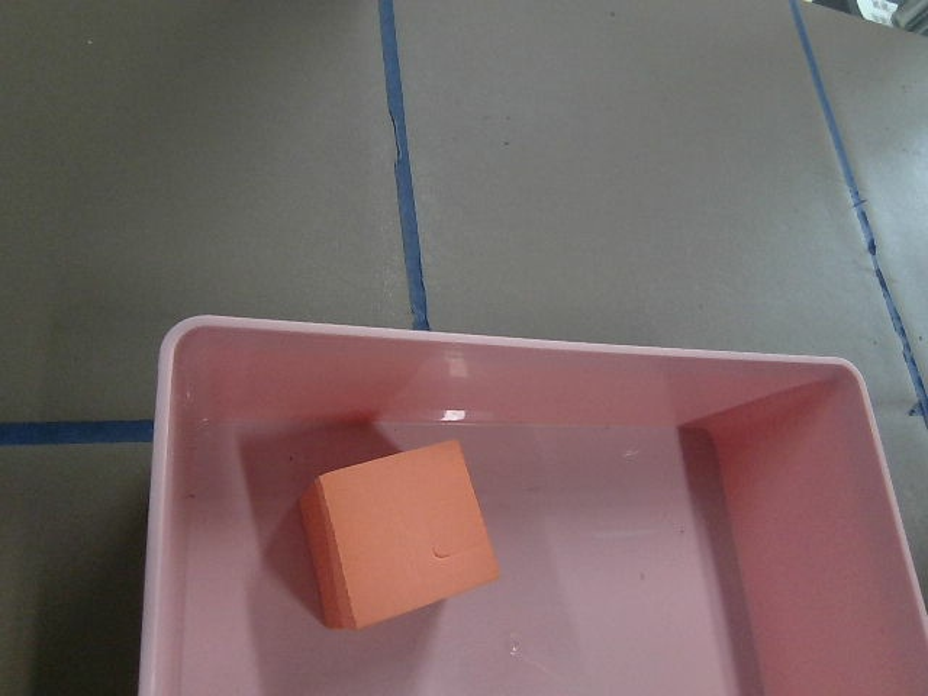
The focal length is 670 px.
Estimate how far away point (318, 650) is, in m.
0.300
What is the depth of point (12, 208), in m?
0.317
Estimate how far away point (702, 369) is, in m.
0.321
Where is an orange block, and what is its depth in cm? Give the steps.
Pixel: (395, 525)
Edges: (370, 461), (415, 608)
Apparent size = sqrt((415 - 370)^2 + (608 - 461)^2) = 154 px
Real size ≈ 6.0 cm
Distance = focal length * real size / apparent size = 670 * 6.0 / 154 = 26.1 cm
